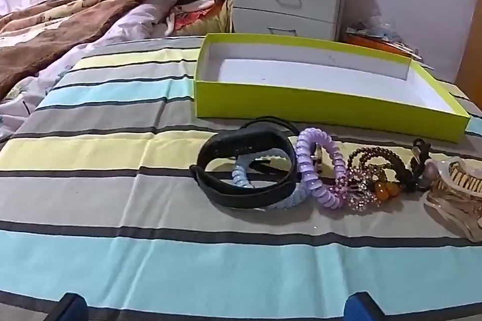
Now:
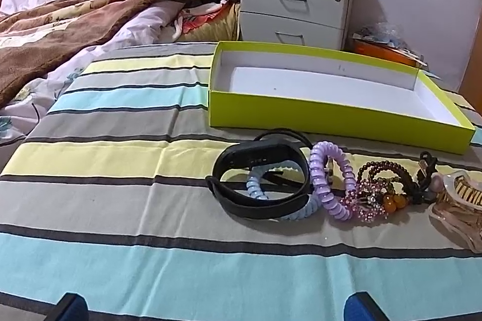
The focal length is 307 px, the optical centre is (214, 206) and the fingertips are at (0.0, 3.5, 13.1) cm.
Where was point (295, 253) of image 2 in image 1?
[283, 243]
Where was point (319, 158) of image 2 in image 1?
[306, 144]
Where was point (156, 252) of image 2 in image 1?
[138, 243]
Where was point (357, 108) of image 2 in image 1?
[347, 95]
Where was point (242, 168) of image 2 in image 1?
[227, 157]
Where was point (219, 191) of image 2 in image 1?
[203, 180]
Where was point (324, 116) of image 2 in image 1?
[314, 104]
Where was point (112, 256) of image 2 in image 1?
[94, 248]
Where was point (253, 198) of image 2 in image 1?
[239, 187]
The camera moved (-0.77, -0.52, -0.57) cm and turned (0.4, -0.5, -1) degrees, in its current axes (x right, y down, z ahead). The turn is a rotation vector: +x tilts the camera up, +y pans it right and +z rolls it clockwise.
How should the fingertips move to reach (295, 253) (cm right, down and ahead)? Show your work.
Match in image 1: (283, 243)
Lens distortion: too large to triangulate
Estimated depth: about 17.5 cm
Right of the camera: about 4.8 cm
Down from the camera: about 2.8 cm
Offset = (right, down, depth) - fingertips = (4.8, 2.8, 17.5) - (0.0, 3.5, 13.1) = (4.8, -0.7, 4.4) cm
Between the fingers? no
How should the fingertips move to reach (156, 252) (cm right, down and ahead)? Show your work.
Match in image 1: (138, 243)
Lens distortion: small
With the camera's turn undone = (138, 243) rotated by (-0.4, 0.5, 1) degrees = (140, 244)
Disparity in x = 140 - 156 = -16 px
Pixels from centre = 140 - 214 = -74 px
Depth = (focal length * move right - pixels from centre * move ahead) / disparity = (307 * (-0.77) - (-74) * (-0.57)) / (-16) = (-236.39 - 42.18) / (-16) = -278.57 / (-16) = 17.4 cm
Right of the camera = (x - centre x) * depth / focal length = (156 - 214) * 17.4 / 307 = -3.3 cm
Down from the camera = (y - centre y) * depth / focal length = (252 - 206) * 17.4 / 307 = 2.6 cm
Offset = (right, down, depth) - fingertips = (-3.3, 2.6, 17.4) - (0.0, 3.5, 13.1) = (-3.3, -0.9, 4.3) cm
Between the fingers? no
